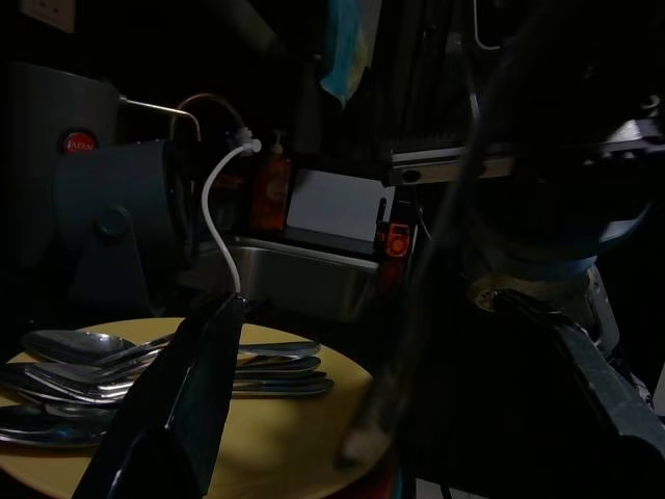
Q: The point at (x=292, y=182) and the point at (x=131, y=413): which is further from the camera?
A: The point at (x=292, y=182) is the more distant one.
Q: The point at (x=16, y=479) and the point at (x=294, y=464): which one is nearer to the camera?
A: Looks like the point at (x=16, y=479).
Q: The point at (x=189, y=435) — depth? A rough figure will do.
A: 7cm.
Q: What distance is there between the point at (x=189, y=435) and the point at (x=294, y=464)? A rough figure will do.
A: 16cm or so.
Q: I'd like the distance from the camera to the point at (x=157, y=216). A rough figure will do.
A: Roughly 40cm from the viewpoint.
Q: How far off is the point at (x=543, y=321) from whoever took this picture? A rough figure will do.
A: Roughly 8cm.
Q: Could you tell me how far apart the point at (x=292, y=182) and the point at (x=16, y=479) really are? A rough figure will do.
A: Roughly 84cm in a straight line.
